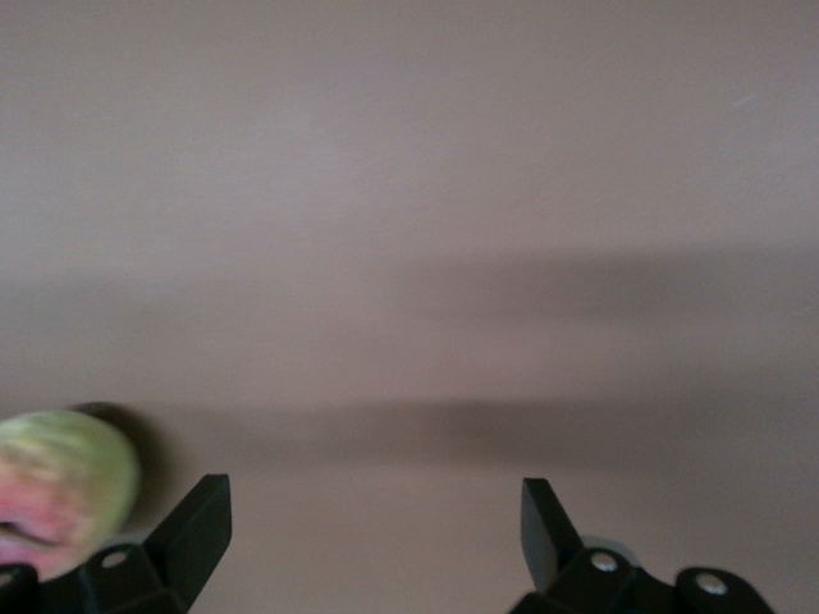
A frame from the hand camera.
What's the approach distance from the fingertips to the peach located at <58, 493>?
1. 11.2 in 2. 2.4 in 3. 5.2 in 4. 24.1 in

2.

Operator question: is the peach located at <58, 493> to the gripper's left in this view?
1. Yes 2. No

1.

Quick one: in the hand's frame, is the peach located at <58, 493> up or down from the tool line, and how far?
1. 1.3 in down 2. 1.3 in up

1.

